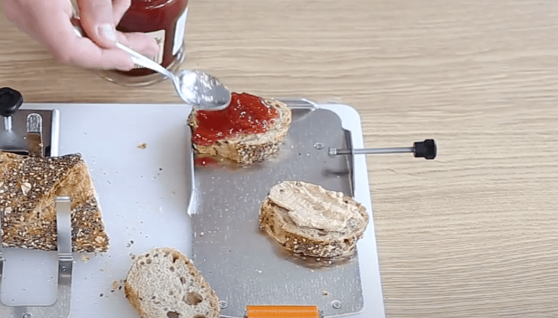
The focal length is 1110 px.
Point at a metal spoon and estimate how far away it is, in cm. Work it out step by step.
Location: (182, 82)
Opposite edges: (71, 20), (229, 103)
Size in the image = √((229 − 71)² + (103 − 20)²) = 178 px
Actual size ≈ 13.4 cm
Distance = focal length × actual size ÷ size in the image = 1110 × 13.4 ÷ 178 = 83.6 cm
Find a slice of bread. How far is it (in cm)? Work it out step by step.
Location: (313, 219)
Opposite edges: (262, 207), (363, 232)
Size in the image = √((363 − 262)² + (232 − 207)²) = 104 px
Actual size ≈ 7.3 cm
Distance = focal length × actual size ÷ size in the image = 1110 × 7.3 ÷ 104 = 77.9 cm
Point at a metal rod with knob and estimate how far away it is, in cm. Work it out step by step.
Location: (415, 149)
Opposite edges: (328, 152), (435, 149)
Size in the image = √((435 − 328)² + (152 − 149)²) = 107 px
Actual size ≈ 8.0 cm
Distance = focal length × actual size ÷ size in the image = 1110 × 8.0 ÷ 107 = 83.0 cm
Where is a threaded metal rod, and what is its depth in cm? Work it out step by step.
Location: (371, 151)
Opposite edges: (328, 152), (414, 149)
Size in the image = √((414 − 328)² + (152 − 149)²) = 86 px
Actual size ≈ 6.3 cm
Distance = focal length × actual size ÷ size in the image = 1110 × 6.3 ÷ 86 = 81.3 cm
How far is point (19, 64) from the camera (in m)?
0.861
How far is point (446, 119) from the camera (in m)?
0.876
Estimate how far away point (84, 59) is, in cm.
77.7
